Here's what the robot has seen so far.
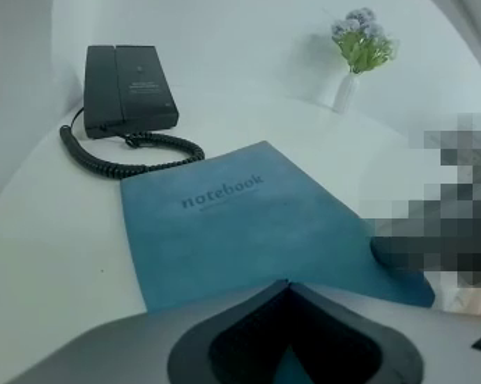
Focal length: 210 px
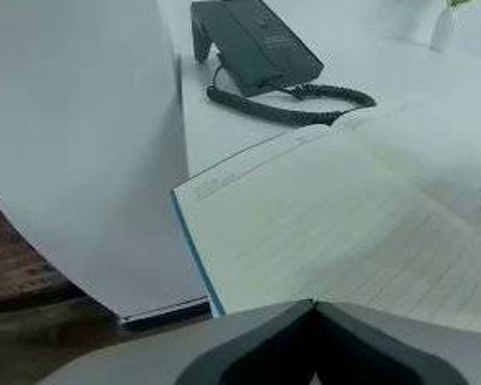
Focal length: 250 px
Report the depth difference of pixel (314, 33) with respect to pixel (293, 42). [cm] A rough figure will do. 19 cm
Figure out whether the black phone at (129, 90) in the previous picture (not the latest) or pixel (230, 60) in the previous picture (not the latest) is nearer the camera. the black phone at (129, 90) in the previous picture (not the latest)
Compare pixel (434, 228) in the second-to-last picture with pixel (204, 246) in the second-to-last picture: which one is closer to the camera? pixel (434, 228) in the second-to-last picture
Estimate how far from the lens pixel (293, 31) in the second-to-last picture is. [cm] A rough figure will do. 45 cm
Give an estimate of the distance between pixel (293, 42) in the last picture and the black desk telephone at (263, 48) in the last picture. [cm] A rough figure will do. 5 cm
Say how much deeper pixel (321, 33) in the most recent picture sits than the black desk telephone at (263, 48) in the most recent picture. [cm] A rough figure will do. 20 cm
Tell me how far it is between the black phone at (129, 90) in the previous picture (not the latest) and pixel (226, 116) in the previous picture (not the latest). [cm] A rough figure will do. 16 cm
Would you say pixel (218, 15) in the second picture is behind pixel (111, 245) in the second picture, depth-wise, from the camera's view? no
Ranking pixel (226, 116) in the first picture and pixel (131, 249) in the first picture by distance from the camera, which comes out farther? pixel (226, 116) in the first picture
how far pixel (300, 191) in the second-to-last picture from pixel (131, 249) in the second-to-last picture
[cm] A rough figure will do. 13 cm
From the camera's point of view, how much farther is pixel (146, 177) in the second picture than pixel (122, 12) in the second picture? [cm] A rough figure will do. 17 cm
